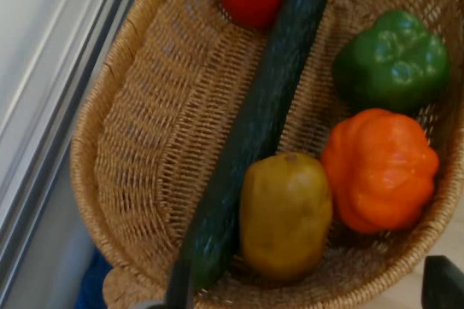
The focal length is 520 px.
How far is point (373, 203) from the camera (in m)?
0.325
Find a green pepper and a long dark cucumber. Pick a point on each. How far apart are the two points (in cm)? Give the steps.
Green pepper: at (393, 61), depth: about 34.8 cm
Long dark cucumber: at (264, 116), depth: about 38.3 cm
Offset across the image: about 8.8 cm
Depth offset = 38.3 - 34.8 = 3.5 cm
Total distance = sqrt(offset across the image^2 + depth offset^2) = sqrt(8.8^2 + 3.5^2) = 9.5 cm
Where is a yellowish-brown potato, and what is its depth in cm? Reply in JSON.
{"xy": [285, 214], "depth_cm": 31.9}
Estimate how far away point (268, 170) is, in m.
0.325
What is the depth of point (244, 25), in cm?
45.6
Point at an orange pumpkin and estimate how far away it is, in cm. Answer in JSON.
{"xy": [381, 168], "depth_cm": 32.1}
